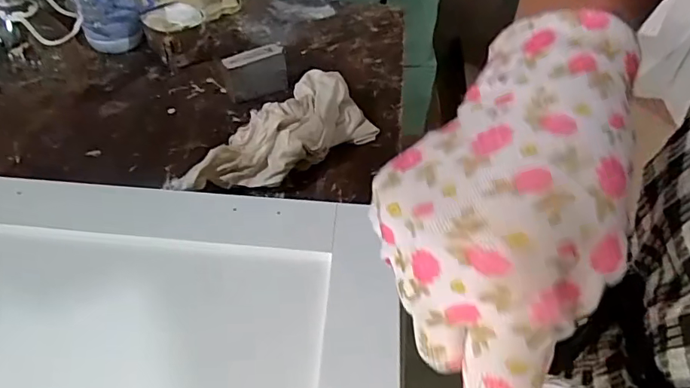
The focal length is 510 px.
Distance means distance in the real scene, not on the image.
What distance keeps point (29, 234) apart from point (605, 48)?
0.347 meters

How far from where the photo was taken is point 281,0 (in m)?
0.739

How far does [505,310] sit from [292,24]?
24.50 inches

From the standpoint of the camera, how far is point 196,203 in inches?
14.00

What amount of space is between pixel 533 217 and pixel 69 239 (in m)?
0.304

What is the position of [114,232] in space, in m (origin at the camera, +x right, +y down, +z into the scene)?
(-0.155, 0.026, 0.336)

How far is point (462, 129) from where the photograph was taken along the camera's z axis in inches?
6.93

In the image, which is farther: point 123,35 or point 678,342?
point 123,35

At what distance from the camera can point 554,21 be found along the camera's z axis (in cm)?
18.6

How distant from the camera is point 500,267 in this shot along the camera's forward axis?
0.453 feet

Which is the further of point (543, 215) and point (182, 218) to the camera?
point (182, 218)

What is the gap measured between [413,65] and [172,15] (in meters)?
0.912

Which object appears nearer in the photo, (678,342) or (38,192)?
(678,342)

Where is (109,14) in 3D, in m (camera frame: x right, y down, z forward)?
(-0.273, -0.208, 0.581)

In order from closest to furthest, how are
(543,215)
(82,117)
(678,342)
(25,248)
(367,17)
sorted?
(543,215), (678,342), (25,248), (82,117), (367,17)

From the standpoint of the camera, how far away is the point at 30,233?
332 millimetres

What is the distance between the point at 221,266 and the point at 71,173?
0.247 metres

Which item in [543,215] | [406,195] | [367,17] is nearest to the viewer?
[543,215]

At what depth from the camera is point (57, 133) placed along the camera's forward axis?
51.0cm

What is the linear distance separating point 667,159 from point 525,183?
0.133 metres

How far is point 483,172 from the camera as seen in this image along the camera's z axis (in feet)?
0.504

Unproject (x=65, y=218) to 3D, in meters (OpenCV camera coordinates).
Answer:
(-0.191, 0.016, 0.341)

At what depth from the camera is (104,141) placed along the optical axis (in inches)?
20.07
